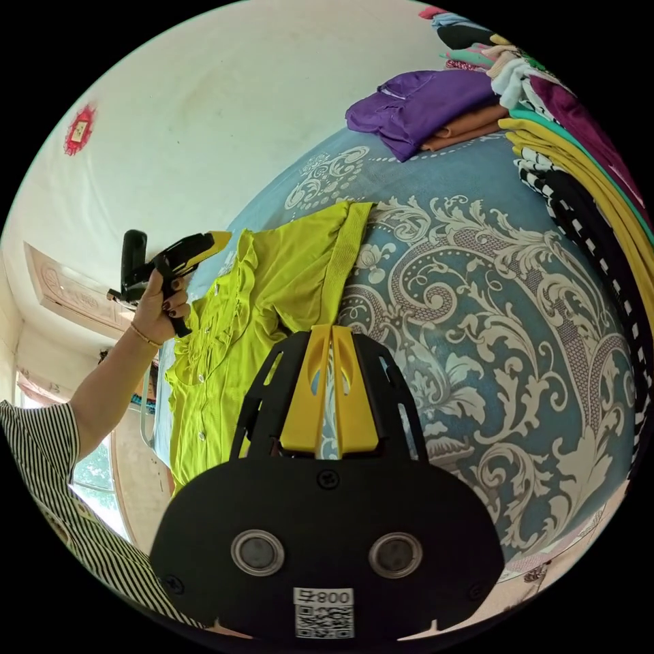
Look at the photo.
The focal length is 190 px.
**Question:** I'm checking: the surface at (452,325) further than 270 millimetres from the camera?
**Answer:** No.

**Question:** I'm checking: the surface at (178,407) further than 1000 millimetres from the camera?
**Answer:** No.

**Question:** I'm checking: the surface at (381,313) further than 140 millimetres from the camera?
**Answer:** Yes.

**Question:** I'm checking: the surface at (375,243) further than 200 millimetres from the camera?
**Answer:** Yes.

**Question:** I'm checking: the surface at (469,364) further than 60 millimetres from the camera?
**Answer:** Yes.

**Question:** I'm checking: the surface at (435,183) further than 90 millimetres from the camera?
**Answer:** Yes.

